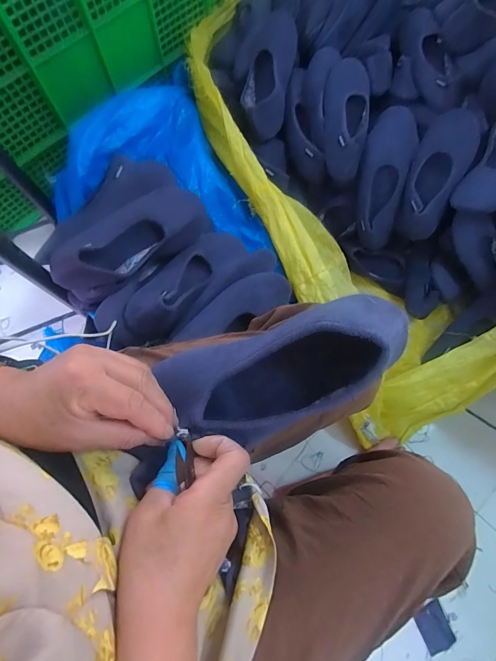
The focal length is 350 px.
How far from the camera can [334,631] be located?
10.86 inches

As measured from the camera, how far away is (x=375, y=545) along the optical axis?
298mm

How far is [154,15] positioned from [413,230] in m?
0.730

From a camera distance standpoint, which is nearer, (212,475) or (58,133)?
(212,475)

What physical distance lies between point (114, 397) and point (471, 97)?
927 mm

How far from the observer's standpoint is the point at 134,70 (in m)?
0.844

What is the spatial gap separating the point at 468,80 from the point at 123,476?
3.143 ft

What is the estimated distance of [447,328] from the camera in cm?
79.5

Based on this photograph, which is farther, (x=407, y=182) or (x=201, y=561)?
(x=407, y=182)

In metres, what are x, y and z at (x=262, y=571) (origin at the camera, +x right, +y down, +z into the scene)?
(0.012, 0.203, 0.293)

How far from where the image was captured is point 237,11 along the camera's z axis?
90.3 centimetres

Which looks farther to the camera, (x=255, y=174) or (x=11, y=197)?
(x=11, y=197)

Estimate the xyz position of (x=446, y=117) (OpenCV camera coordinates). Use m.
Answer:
(0.419, -0.449, 0.735)

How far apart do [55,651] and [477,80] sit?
1027mm

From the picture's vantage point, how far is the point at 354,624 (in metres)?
0.280

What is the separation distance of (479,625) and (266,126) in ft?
3.669

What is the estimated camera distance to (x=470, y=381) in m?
0.701

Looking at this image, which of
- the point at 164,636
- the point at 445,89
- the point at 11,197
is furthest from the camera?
the point at 11,197

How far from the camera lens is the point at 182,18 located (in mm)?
830

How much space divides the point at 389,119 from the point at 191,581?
85.9cm

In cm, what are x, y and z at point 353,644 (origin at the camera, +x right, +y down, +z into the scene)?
(8.4, 25.2, 28.1)

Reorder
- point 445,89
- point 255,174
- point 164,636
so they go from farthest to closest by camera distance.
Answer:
1. point 445,89
2. point 255,174
3. point 164,636

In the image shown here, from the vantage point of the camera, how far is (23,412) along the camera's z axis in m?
0.242
